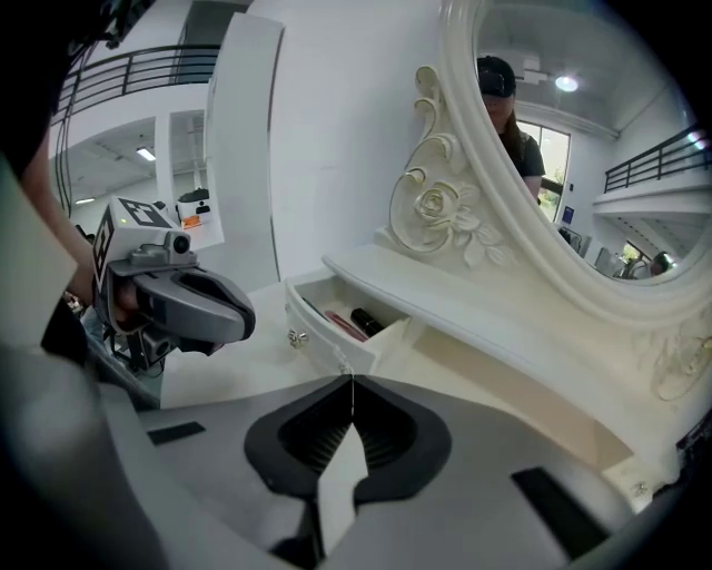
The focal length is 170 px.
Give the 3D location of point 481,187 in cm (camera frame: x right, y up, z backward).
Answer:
(16.3, 13.3, -17.0)

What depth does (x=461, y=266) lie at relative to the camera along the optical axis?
230 millimetres

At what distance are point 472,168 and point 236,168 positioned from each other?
32.78 inches

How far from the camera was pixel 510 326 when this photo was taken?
0.492ft

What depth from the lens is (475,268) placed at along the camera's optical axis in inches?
8.49

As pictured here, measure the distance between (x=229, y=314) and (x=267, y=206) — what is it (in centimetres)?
81.4

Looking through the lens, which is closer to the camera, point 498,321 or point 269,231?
point 498,321

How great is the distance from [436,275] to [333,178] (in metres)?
0.370

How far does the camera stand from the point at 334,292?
0.282 meters

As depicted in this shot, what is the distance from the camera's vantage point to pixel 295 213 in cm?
59.1

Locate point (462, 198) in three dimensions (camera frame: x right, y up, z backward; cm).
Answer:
(14.6, 12.5, -19.3)

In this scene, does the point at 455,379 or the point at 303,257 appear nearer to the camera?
the point at 455,379

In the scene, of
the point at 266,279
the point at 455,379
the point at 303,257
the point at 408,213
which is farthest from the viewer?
the point at 266,279

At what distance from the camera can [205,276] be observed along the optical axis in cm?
12.9

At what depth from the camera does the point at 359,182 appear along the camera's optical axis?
0.351 m

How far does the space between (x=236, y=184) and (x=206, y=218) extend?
0.939 metres

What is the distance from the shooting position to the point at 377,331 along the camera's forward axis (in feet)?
0.749

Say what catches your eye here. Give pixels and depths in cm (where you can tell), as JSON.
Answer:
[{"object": "drawer", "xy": [333, 345], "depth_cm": 15.6}, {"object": "pink stick", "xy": [346, 327]}]
